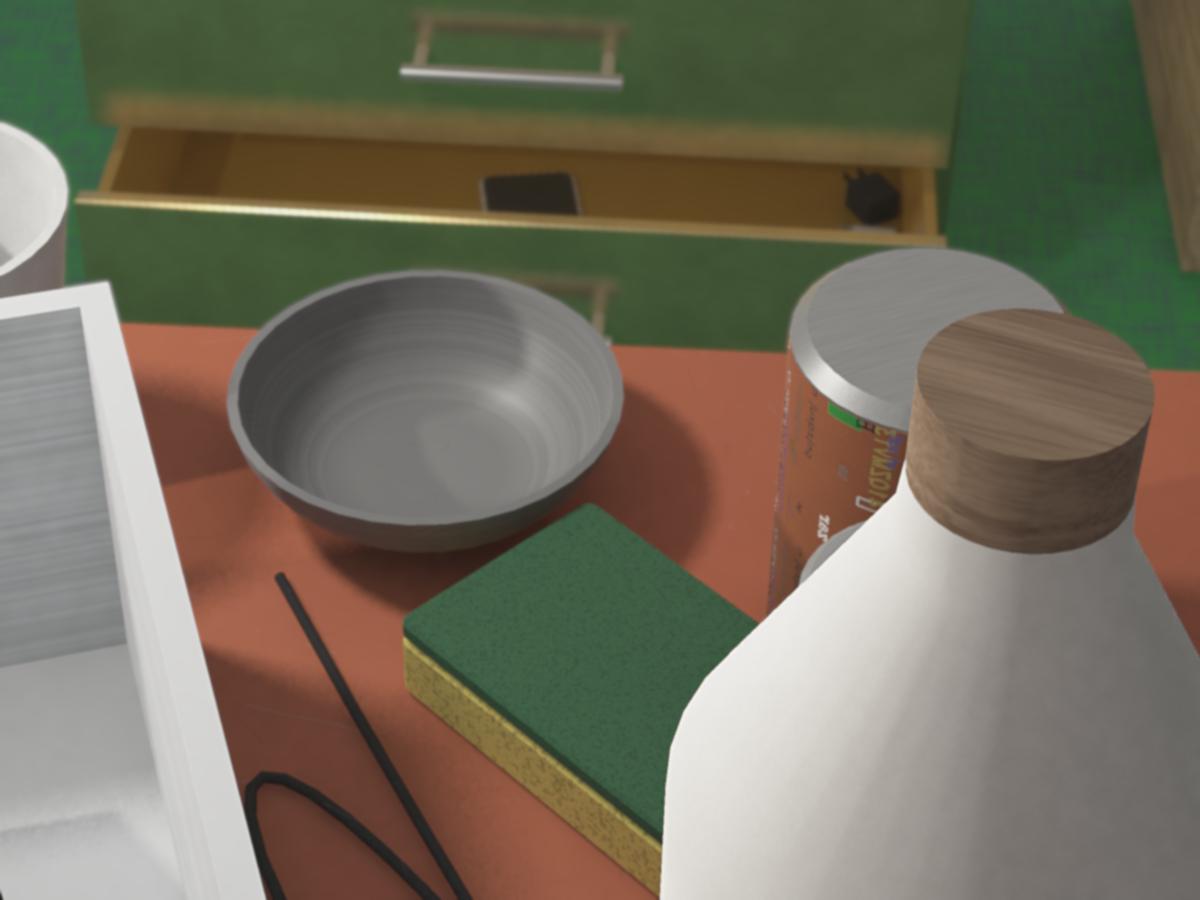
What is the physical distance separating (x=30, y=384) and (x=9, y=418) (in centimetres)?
1.2

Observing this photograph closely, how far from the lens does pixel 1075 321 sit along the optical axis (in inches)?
13.67

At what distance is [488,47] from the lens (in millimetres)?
1735

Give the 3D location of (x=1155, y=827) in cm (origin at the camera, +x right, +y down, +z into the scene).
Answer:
(7.4, 5.0, 35.6)

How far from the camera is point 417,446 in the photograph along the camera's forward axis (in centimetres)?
79.2

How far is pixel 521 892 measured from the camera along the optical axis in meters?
0.671

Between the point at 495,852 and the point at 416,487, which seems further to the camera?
the point at 416,487

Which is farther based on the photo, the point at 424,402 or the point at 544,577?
the point at 424,402

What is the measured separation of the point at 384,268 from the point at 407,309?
98.2cm

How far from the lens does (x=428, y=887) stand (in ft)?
2.190

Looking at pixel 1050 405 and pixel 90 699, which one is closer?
pixel 1050 405

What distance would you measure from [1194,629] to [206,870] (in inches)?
12.49

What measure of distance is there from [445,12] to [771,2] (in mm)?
210

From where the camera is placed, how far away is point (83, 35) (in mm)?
1749

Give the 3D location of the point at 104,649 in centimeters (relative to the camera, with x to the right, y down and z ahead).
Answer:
(-13.5, 5.4, 72.7)

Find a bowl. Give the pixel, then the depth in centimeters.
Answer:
(425, 408), 80.5 centimeters

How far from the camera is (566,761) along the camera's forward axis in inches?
26.44

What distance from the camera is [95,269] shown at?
1800 millimetres
